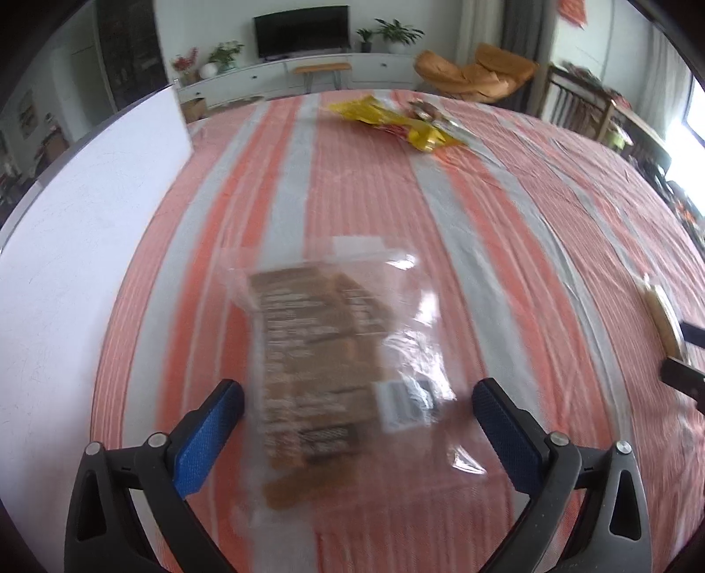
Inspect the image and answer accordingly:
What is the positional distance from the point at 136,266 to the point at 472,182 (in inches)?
11.10

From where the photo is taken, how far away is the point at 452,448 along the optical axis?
10.0cm

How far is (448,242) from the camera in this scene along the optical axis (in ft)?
0.53

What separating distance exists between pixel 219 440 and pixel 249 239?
0.12 meters

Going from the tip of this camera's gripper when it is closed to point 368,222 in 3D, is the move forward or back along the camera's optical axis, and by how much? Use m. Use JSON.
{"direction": "forward", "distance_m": 0.041}

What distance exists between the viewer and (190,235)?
6.76 inches

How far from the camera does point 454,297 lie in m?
0.14

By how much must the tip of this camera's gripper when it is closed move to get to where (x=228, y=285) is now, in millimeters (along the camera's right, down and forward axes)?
(-74, -45, 16)

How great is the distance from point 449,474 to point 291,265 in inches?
5.21

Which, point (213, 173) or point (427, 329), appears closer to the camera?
point (427, 329)

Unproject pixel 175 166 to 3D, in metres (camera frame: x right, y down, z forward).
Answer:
(-0.197, -0.149, 0.221)

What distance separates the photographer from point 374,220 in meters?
0.17

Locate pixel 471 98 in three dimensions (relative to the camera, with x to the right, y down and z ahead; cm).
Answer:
(71.1, -125.9, 121.4)

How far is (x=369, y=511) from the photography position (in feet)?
0.28

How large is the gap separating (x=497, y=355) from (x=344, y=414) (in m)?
0.08

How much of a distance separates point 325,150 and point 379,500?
0.878ft

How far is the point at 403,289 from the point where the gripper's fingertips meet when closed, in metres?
0.05

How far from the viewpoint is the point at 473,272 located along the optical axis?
0.15 metres

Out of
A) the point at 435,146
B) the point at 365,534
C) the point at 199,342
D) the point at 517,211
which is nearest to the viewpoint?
the point at 365,534

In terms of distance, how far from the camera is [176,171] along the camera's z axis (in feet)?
0.74

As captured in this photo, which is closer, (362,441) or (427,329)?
(362,441)

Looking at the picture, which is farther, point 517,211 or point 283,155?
point 283,155

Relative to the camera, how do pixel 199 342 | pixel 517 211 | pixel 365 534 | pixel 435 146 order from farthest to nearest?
1. pixel 435 146
2. pixel 517 211
3. pixel 199 342
4. pixel 365 534

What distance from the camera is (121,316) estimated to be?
0.14m

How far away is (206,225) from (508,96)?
2644 millimetres

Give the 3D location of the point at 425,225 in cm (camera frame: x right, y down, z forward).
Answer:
(4.6, -5.1, 17.0)

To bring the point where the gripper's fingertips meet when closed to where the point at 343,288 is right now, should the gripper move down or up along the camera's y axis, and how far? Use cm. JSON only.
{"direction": "up", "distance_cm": 4.2}
